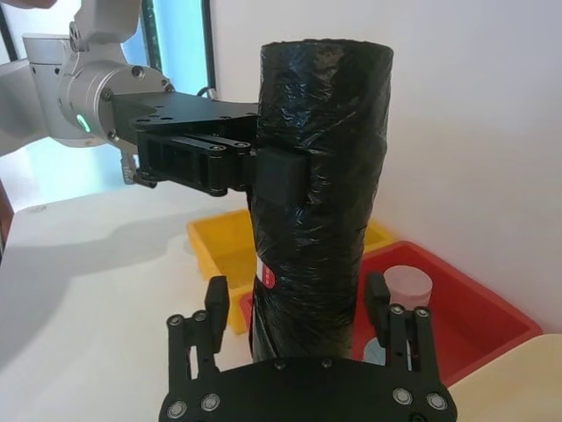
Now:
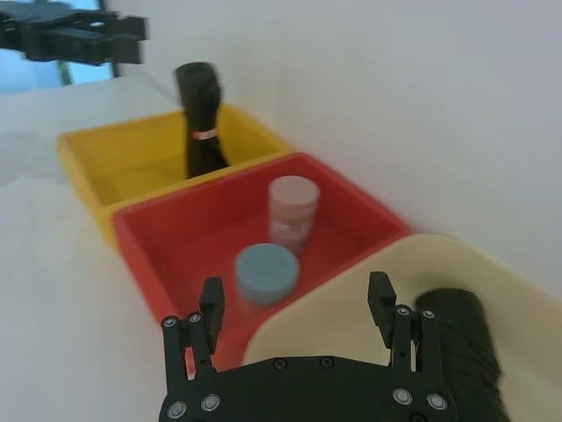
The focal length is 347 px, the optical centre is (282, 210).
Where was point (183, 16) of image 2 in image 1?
hidden
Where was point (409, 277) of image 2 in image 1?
[543, 382]
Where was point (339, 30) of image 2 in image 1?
[446, 133]
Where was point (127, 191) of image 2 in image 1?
[240, 272]
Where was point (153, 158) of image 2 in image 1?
hidden
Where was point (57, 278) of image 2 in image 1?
hidden
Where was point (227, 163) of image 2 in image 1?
hidden
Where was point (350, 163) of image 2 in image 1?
[460, 254]
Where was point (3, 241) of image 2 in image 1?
[140, 314]
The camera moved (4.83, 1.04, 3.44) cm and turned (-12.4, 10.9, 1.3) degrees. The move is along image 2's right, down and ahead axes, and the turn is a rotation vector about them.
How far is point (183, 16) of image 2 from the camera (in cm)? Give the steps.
Same point in image 1: hidden, so can't triangulate
Depth ≈ 55.3 cm
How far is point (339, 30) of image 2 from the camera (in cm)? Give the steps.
Same point in image 1: (446, 133)
Lens distortion: small
Corrected for the turn = (446, 133) rotated by (12.4, -10.9, -1.3) degrees = (377, 54)
Parallax in x = 377 - 339 = 38 px
Pixels from centre = 377 - 282 = 95 px
Depth = (focal length × move right - pixels from centre × move ahead) / parallax = (347 × 4.83 - 95 × 3.44) / 38 = (1676.01 - 326.8) / 38 = 1349.21 / 38 = 35.5 cm
